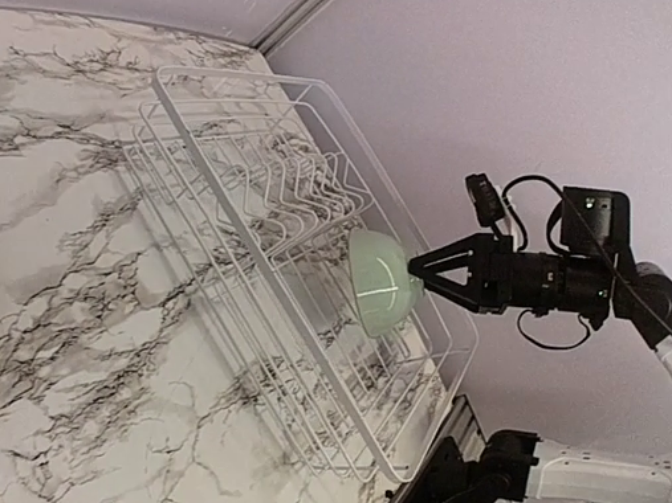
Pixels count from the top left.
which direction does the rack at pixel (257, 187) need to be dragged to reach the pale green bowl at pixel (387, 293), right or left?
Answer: right
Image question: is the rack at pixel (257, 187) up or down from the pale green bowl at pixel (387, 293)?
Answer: up
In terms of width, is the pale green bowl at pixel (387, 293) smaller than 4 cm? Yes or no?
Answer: No
